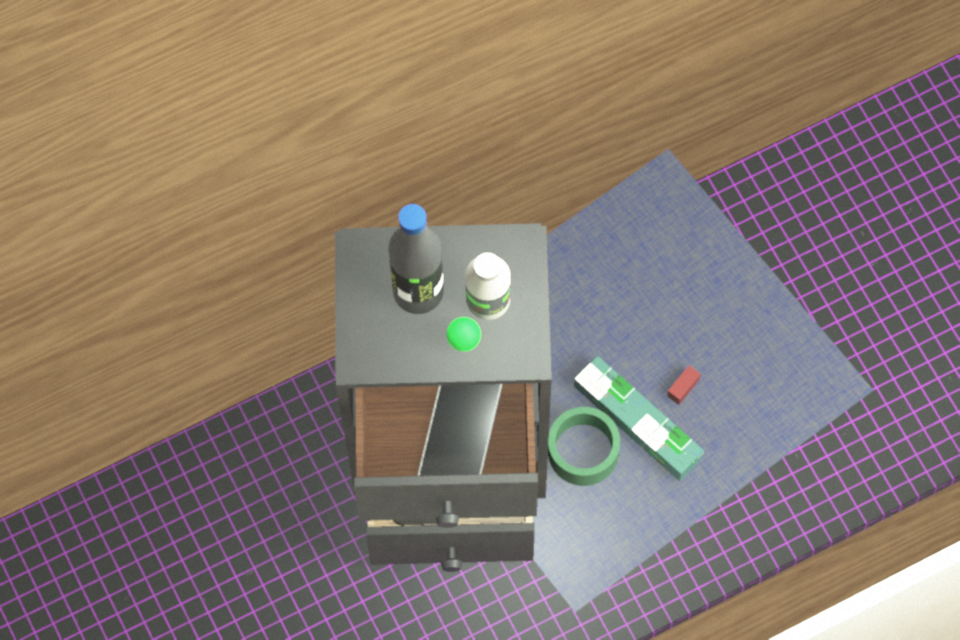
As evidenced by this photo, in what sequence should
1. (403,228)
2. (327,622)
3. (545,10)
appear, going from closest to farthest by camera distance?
1. (403,228)
2. (327,622)
3. (545,10)

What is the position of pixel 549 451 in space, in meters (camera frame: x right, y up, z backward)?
(0.092, -0.173, -3.813)

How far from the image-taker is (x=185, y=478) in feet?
12.623

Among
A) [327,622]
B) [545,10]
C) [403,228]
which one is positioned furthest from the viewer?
[545,10]

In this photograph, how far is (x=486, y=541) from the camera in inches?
145.51

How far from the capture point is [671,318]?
3919 mm

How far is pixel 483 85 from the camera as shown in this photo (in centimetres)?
474.8

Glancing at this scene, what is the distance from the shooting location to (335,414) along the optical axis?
3.876 m

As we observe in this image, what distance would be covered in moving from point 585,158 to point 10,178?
3.064 ft

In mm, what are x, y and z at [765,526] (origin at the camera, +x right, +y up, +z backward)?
(377, -272, -3818)

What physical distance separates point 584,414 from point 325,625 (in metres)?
0.439

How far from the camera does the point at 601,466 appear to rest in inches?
149.53

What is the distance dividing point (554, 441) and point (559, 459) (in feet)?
0.084

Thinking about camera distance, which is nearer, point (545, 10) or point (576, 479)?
point (576, 479)

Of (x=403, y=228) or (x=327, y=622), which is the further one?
(x=327, y=622)

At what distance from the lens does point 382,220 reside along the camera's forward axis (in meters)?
4.668

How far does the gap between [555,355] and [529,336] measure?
1.672 feet

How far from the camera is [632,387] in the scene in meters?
3.847

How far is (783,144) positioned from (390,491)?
936 mm

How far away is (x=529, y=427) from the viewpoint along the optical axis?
340.1 cm

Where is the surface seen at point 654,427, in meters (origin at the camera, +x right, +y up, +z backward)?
(0.231, -0.142, -3.828)

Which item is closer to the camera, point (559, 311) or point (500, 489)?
point (500, 489)

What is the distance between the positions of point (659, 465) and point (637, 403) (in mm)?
88
